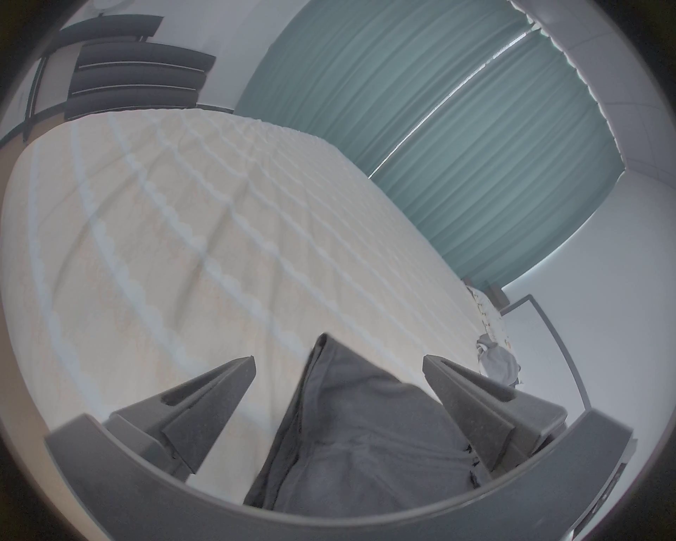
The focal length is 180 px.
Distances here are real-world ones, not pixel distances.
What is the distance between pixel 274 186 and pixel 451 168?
59.77 inches

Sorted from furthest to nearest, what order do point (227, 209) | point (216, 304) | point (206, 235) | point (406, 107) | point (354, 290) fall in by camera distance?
1. point (406, 107)
2. point (354, 290)
3. point (227, 209)
4. point (206, 235)
5. point (216, 304)

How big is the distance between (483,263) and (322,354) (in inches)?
76.64

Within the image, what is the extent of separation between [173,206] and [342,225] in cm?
32.1

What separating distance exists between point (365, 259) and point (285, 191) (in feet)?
0.708

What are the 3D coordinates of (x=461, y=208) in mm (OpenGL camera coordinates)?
(1063, 528, -1332)

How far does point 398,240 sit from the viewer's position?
2.089 ft

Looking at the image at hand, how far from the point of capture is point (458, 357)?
0.435m

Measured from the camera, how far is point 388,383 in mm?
213

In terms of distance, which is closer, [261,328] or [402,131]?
[261,328]

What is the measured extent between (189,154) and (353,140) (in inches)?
59.26

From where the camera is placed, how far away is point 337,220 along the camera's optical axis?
407 millimetres

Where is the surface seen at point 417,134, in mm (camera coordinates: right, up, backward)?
(638, 1075, -1171)

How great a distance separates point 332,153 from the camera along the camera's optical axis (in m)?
0.913

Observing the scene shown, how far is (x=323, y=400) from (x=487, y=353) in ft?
2.433

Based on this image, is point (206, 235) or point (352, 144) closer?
point (206, 235)

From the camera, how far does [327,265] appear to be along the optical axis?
0.289 metres

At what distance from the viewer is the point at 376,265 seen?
0.406m

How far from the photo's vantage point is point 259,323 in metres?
0.166

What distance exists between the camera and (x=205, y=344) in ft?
0.405

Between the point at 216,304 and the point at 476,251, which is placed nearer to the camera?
the point at 216,304

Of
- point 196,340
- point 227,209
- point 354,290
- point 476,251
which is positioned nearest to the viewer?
point 196,340

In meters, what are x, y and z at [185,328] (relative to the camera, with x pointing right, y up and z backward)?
(-0.123, -0.047, -0.118)
